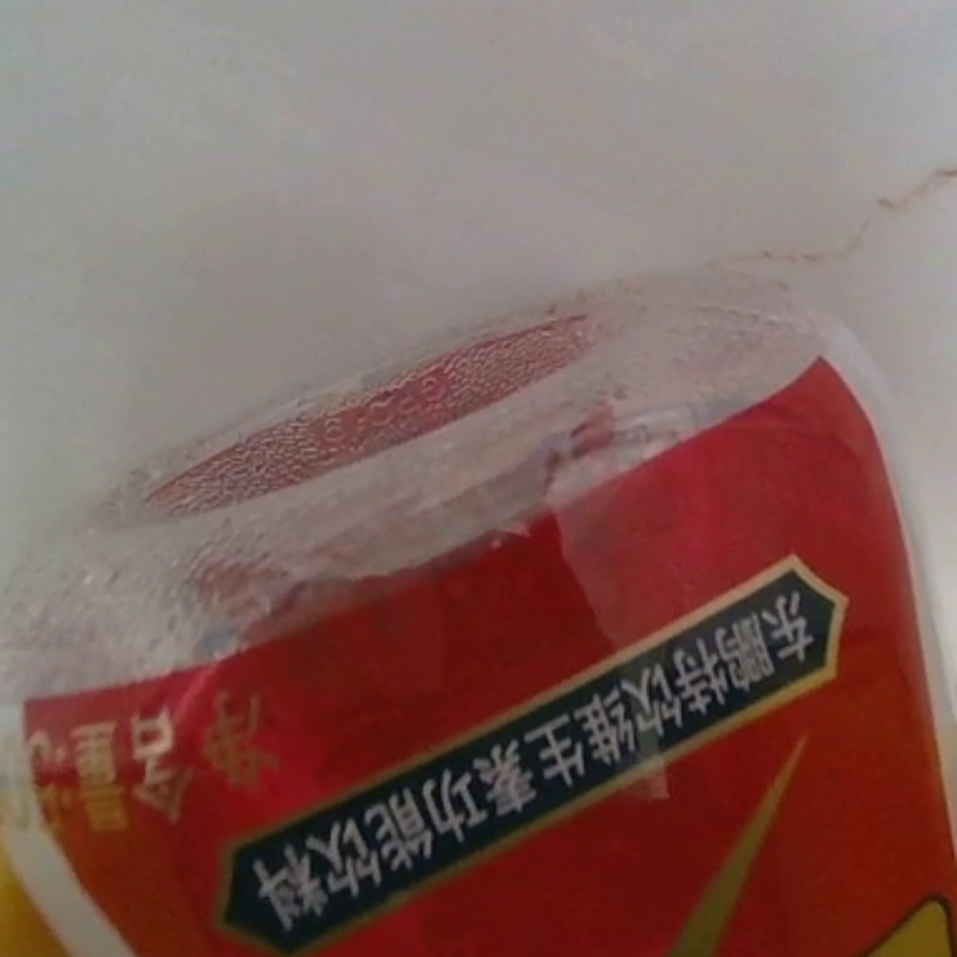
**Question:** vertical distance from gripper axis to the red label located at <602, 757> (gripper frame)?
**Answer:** Up by 0.023 metres

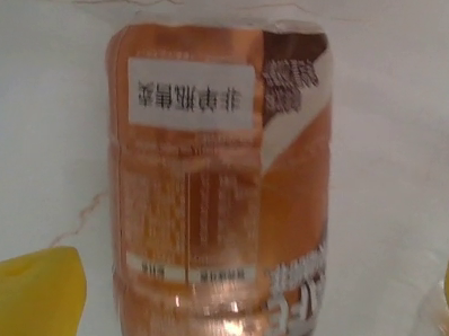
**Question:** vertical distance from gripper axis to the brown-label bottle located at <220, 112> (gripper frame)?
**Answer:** Up by 0.031 metres

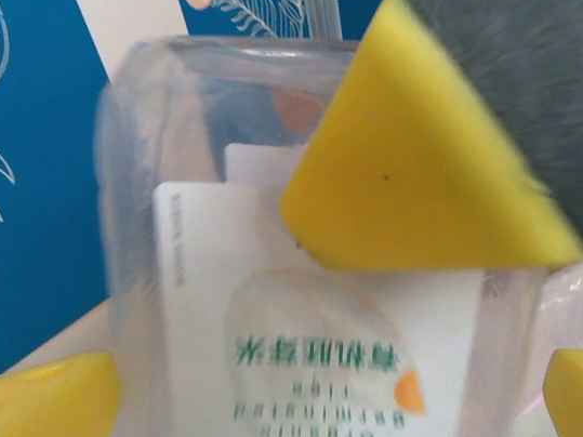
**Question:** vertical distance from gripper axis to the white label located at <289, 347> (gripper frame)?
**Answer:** Up by 0.017 metres

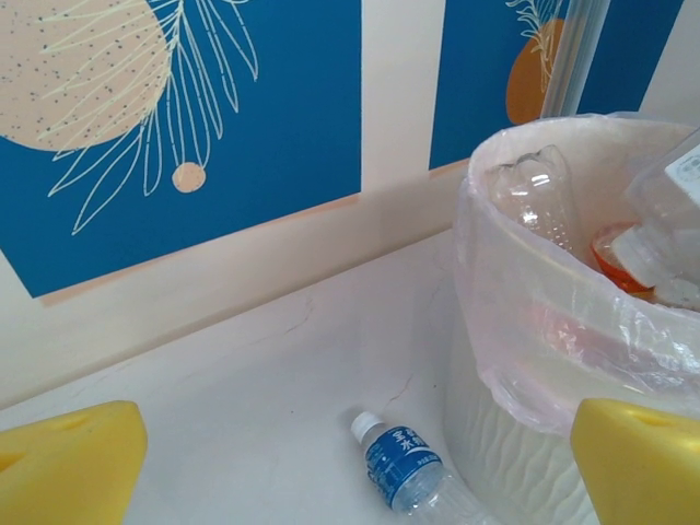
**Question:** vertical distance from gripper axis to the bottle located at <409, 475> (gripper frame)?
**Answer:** Down by 0.253 metres

